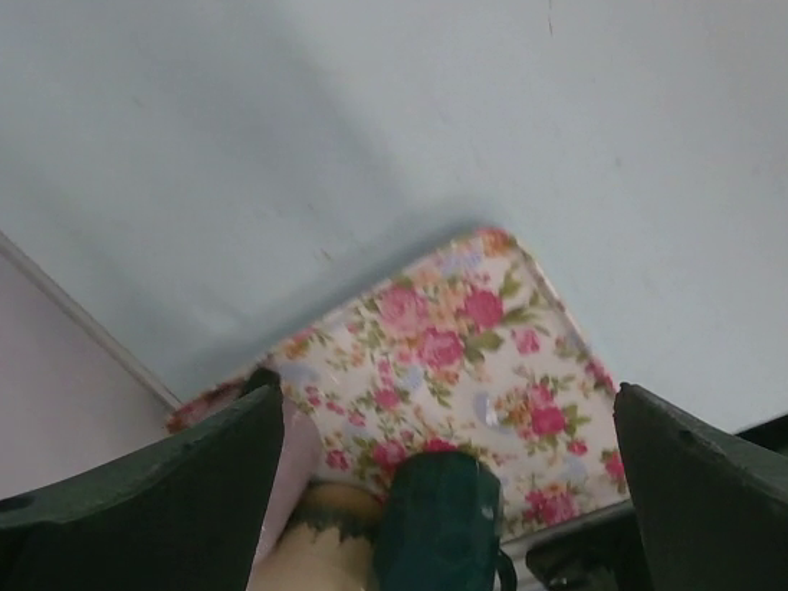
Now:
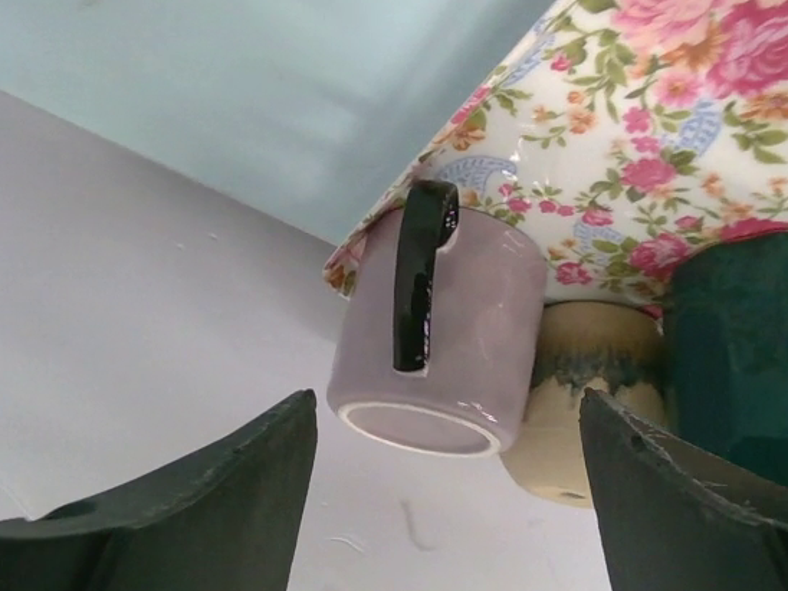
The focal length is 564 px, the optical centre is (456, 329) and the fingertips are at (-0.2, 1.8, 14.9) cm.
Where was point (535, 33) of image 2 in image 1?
[341, 311]
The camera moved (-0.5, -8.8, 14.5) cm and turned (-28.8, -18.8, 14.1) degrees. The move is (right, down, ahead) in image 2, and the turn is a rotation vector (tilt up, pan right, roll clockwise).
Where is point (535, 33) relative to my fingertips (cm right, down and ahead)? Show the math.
In image 1: (341, 311)
Lens distortion: small
Without the rotation = (341, 311) rotated by (28.8, 18.8, -14.1) degrees = (487, 9)
Shift in x = 487 − 535 = -48 px
Pixels from centre = 487 − 456 = 31 px
Depth = (focal length × move right − pixels from centre × move ahead) / shift = (564 × (-0.5) − 31 × 14.5) / (-48) = (-282 − 449.5) / (-48) = -731.5 / (-48) = 15.2 cm
Right of the camera = (x − centre x) × depth / focal length = (535 − 456) × 15.2 / 564 = 2.1 cm
Down from the camera = (y − centre y) × depth / focal length = (33 − 329) × 15.2 / 564 = -8.0 cm
Offset = (right, down, depth) − fingertips = (2.1, -8.0, 15.2) − (-0.2, 1.8, 14.9) = (2.3, -9.8, 0.3) cm
Between the fingers? no
